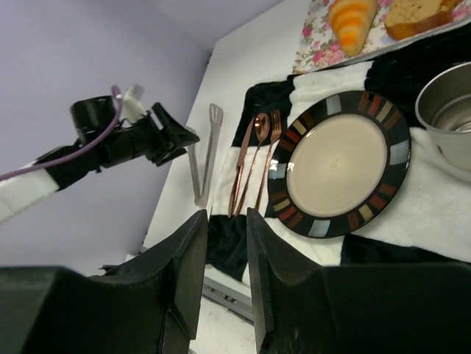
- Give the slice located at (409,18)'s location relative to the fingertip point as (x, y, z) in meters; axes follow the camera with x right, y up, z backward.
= (0.250, 0.247, -0.258)
